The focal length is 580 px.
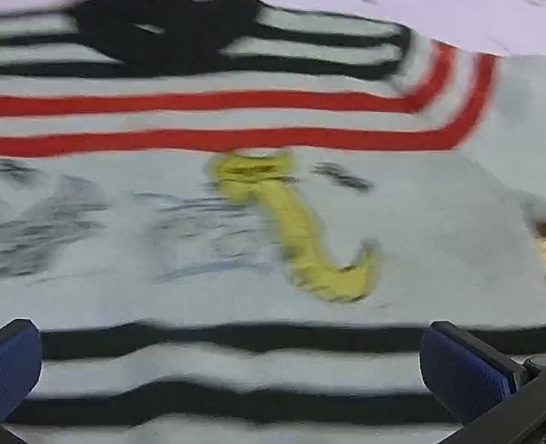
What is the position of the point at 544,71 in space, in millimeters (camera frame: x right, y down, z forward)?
(237, -126, 447)

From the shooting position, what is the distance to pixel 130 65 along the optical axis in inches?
15.39

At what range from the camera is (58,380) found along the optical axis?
0.771ft

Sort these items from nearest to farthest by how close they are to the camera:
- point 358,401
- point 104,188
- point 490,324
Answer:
point 358,401 < point 490,324 < point 104,188

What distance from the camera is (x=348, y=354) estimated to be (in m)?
0.261

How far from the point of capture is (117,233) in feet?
0.965

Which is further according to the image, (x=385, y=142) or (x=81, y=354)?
(x=385, y=142)

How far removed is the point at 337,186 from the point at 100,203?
135 mm

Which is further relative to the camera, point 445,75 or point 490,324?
point 445,75

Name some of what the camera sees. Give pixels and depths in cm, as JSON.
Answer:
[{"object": "small white sweater", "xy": [154, 225], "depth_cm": 30.0}]

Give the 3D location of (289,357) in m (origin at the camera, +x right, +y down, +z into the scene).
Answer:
(0.008, 0.061, 0.255)

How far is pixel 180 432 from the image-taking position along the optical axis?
224 mm

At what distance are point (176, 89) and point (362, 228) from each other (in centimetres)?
16.1

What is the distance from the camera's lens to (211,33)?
1.404 feet

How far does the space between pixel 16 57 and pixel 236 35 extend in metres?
0.168

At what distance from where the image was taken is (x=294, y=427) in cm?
23.2

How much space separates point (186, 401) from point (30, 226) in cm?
13.0

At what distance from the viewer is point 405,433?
23.6 cm
